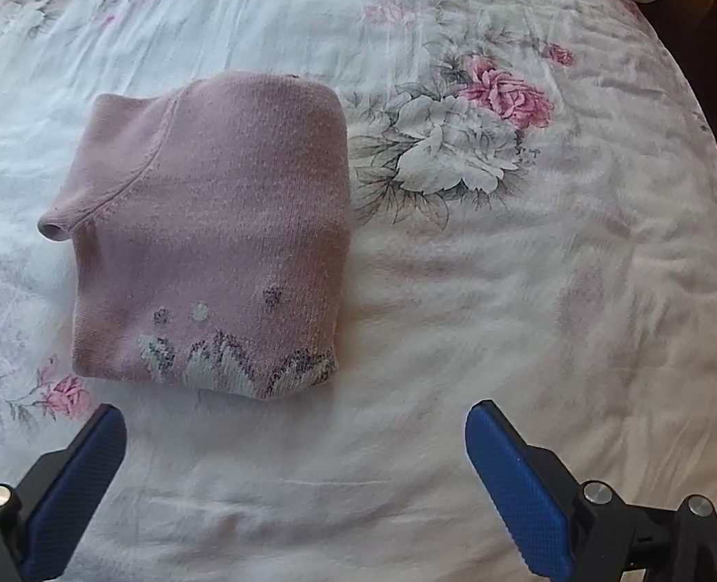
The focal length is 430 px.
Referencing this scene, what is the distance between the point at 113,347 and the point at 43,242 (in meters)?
0.16

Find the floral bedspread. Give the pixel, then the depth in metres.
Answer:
(536, 297), 0.358 metres

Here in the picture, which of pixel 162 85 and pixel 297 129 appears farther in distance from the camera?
pixel 162 85

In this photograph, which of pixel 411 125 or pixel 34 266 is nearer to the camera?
pixel 34 266

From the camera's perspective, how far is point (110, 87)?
398mm

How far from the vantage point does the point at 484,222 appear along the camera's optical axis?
1.235ft

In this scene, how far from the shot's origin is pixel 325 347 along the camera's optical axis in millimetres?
288

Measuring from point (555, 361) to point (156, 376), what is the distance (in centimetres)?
32.3

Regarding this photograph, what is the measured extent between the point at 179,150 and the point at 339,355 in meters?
0.20

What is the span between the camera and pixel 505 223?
379 mm

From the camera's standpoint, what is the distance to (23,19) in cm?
41.6

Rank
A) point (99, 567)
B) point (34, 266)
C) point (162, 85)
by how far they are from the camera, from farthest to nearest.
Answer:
point (162, 85), point (34, 266), point (99, 567)

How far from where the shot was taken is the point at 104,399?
0.29 metres

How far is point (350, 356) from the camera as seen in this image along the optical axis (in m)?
0.32

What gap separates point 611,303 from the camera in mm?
367

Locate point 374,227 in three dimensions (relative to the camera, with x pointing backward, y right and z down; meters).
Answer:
(-0.362, 0.014, -0.054)

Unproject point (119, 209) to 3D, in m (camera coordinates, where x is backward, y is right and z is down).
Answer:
(-0.273, -0.175, -0.061)

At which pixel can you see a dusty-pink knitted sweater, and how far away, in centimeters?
[212, 235], 27.7 centimeters

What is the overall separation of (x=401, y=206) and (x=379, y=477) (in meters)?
0.23
